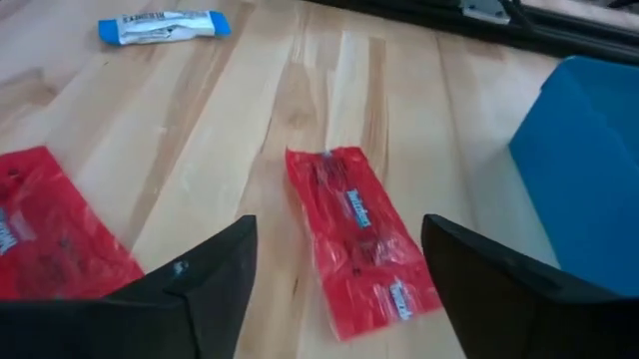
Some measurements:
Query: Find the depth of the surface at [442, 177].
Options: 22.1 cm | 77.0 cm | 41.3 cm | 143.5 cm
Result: 22.1 cm
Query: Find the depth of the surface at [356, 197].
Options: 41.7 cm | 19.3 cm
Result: 19.3 cm
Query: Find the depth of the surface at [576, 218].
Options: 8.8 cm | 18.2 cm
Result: 18.2 cm
